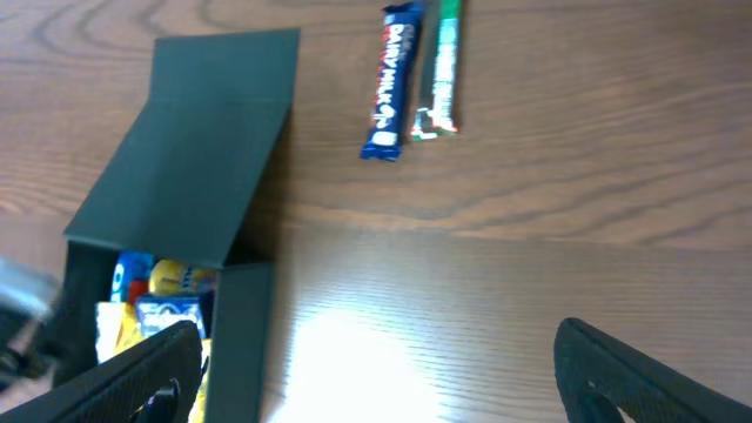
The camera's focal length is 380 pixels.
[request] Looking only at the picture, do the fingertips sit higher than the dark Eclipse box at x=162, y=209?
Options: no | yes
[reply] no
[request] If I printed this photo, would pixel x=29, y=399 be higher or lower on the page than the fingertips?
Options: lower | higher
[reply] lower
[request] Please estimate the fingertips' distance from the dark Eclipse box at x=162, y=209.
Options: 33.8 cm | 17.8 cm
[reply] 33.8 cm
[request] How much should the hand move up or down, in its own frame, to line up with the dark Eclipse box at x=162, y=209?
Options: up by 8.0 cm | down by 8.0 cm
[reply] down by 8.0 cm
